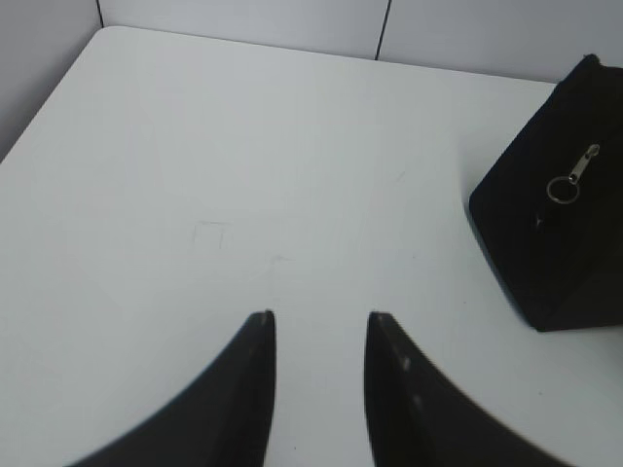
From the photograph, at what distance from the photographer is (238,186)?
1.585ft

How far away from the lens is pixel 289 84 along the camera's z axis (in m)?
0.626

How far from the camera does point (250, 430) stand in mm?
82

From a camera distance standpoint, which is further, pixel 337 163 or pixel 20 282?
pixel 337 163

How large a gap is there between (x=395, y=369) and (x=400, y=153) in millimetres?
471

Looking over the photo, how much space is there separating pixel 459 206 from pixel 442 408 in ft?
1.414

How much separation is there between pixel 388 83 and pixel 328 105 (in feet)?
0.341

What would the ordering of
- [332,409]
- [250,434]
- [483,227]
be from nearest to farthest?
[250,434] → [332,409] → [483,227]

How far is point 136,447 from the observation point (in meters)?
0.065

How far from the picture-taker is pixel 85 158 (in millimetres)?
493

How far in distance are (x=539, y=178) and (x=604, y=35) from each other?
0.398m

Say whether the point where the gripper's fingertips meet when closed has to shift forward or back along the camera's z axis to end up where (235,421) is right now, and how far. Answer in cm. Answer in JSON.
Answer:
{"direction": "back", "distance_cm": 4.8}

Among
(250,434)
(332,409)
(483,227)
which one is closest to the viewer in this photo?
(250,434)

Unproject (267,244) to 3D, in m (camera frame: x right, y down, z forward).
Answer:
(-0.043, 0.023, 0.433)

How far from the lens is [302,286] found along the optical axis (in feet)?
1.327

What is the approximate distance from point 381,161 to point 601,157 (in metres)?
0.234

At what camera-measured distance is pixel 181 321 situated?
373 millimetres

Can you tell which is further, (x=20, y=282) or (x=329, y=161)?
(x=329, y=161)

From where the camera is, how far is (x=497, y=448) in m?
0.066

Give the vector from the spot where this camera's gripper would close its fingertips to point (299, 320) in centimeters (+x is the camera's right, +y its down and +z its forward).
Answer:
(-1.4, 4.8, 26.2)

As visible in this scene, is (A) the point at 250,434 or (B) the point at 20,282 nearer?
(A) the point at 250,434

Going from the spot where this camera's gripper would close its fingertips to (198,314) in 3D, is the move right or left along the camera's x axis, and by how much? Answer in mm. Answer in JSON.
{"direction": "left", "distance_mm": 94}

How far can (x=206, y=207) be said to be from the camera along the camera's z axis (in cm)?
45.8

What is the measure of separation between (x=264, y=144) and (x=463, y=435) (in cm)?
48.3

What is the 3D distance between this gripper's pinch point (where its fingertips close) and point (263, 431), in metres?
0.026

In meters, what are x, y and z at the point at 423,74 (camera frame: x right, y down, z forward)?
(0.152, -0.203, 0.668)

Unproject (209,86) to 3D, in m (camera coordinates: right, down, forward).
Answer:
(-0.133, -0.170, 0.608)
